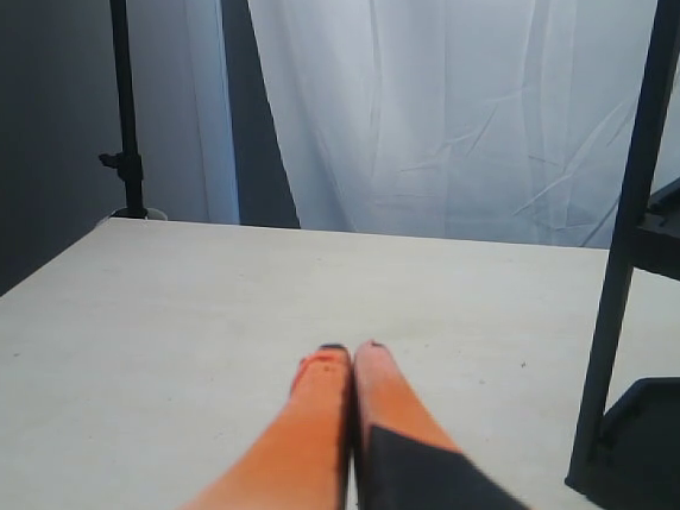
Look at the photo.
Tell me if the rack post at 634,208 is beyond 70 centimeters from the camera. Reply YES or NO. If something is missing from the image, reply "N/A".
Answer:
NO
